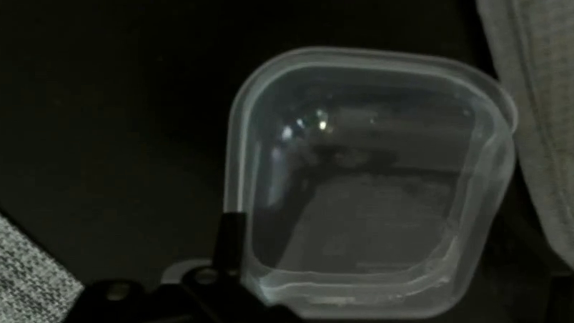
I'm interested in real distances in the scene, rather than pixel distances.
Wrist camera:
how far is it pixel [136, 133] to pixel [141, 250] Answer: About 4.5 cm
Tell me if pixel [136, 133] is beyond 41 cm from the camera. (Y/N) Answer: N
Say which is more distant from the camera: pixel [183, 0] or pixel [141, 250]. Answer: Pixel [141, 250]
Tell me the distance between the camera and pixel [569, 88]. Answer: About 16.8 cm
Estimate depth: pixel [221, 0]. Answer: About 15.0 cm
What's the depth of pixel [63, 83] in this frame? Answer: About 15.4 cm
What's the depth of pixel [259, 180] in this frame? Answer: About 16.2 cm
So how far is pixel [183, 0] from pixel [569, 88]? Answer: About 12.1 cm
